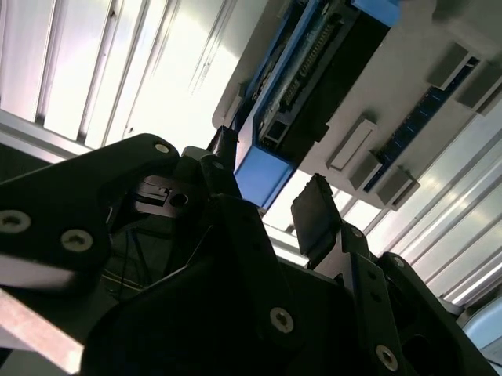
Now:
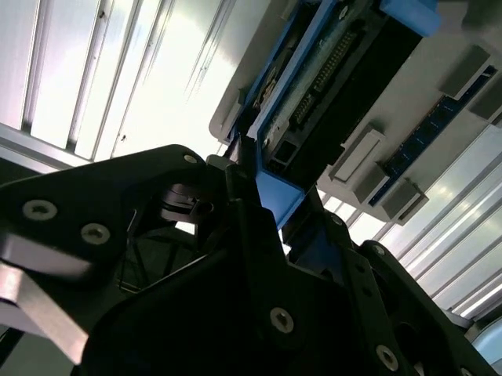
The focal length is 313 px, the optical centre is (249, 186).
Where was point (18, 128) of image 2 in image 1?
[32, 120]
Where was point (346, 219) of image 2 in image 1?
[342, 207]
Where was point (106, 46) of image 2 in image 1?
[115, 44]
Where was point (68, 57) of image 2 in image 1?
[80, 54]
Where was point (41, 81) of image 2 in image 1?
[54, 77]
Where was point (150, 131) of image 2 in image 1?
[157, 123]
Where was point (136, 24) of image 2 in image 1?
[144, 23]
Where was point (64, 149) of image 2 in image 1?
[75, 141]
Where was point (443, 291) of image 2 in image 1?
[435, 278]
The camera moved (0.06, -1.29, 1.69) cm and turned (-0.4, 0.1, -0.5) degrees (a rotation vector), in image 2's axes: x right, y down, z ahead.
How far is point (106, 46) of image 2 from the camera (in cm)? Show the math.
Same point in image 1: (115, 44)
Lens distortion: small
Corrected for the turn = (115, 44) rotated by (0.4, -0.1, 0.5) degrees = (115, 40)
Parallax in x = 115 − 106 = 9 px, too small to triangulate
Depth ≈ 24.3 cm
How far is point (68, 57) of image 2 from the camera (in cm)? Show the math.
Same point in image 1: (80, 54)
Lens distortion: small
Corrected for the turn = (80, 54) rotated by (0.4, -0.1, 0.5) degrees = (80, 50)
Parallax in x = 80 − 68 = 12 px
Pixels from centre = 80 − 249 = -169 px
Depth = (focal length × move right − pixels from centre × move ahead) / parallax = (313 × 0.06 − (-169) × 1.69) / 12 = (18.78 − (-285.61)) / 12 = 304.39 / 12 = 25.4 cm
